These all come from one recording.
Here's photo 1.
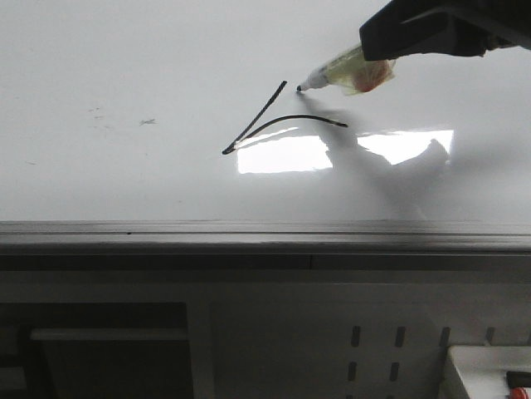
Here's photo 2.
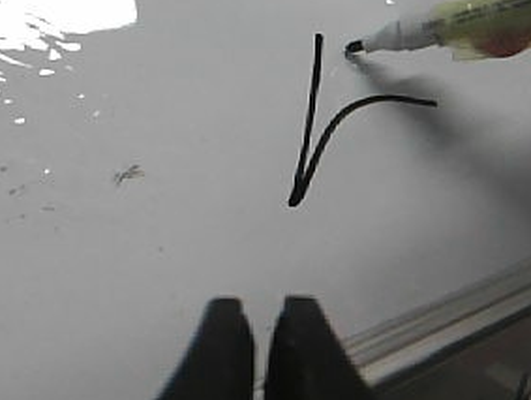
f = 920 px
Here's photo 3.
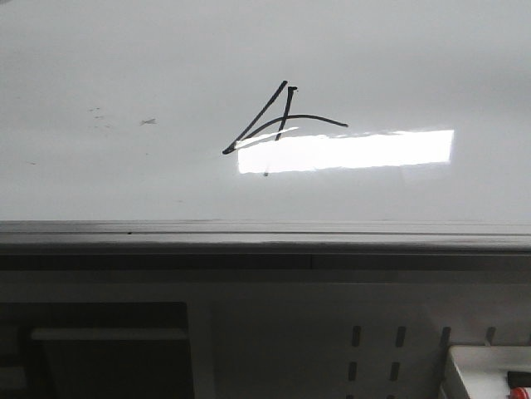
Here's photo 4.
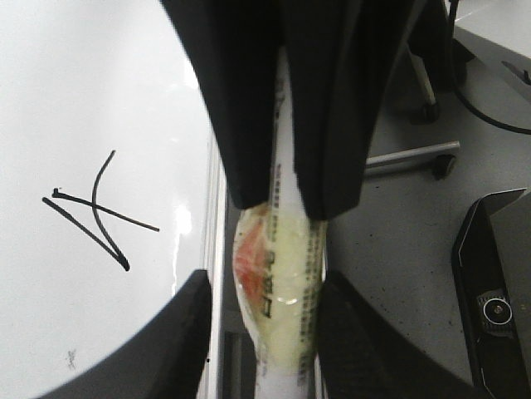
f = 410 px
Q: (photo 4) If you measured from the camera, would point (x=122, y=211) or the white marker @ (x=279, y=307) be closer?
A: the white marker @ (x=279, y=307)
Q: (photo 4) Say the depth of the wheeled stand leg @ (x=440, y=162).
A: approx. 1150 millimeters
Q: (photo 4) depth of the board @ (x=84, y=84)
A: approx. 334 millimeters
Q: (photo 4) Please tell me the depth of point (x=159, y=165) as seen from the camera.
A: approx. 331 millimeters
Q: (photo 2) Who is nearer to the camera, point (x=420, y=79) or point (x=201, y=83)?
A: point (x=201, y=83)
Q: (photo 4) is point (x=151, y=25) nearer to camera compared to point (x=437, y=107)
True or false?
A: true
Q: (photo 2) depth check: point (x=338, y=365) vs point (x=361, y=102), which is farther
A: point (x=361, y=102)
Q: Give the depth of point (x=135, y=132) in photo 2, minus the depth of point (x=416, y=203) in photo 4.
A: -851 millimeters
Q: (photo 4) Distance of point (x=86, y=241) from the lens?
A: approx. 289 millimeters
